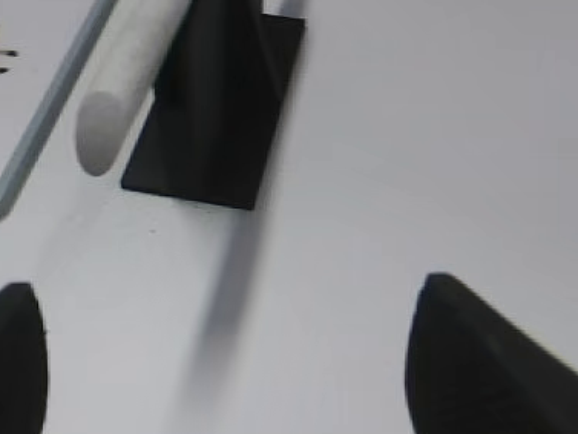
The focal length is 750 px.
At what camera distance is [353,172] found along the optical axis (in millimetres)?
431

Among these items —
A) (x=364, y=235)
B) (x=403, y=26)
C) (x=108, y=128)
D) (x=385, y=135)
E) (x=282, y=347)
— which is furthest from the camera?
(x=403, y=26)

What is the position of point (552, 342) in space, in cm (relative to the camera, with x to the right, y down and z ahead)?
(12.6, 6.0, 37.7)

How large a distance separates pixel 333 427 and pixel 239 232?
0.114 meters

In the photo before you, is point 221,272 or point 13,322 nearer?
point 13,322

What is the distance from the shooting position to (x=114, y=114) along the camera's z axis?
263 mm

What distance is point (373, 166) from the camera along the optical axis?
43.3cm

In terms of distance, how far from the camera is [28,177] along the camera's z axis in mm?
426

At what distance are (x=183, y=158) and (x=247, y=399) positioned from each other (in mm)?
126

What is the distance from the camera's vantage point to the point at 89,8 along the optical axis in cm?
50.0

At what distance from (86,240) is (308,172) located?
130 millimetres

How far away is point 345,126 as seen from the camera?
450mm

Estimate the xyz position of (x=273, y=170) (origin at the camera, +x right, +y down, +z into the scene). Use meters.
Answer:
(-0.009, -0.026, 0.431)

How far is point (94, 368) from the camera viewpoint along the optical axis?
0.362 m

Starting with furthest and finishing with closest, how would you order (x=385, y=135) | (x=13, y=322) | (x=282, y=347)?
(x=385, y=135), (x=282, y=347), (x=13, y=322)

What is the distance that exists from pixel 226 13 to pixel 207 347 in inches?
6.69

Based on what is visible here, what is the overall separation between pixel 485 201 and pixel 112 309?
8.20 inches

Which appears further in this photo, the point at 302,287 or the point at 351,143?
the point at 351,143

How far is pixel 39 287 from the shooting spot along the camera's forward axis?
38.5 centimetres

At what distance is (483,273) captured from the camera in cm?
39.6

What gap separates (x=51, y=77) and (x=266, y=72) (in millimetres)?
137

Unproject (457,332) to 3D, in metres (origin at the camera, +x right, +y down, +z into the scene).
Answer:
(0.023, 0.016, 0.106)

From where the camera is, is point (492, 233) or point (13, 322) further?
point (492, 233)
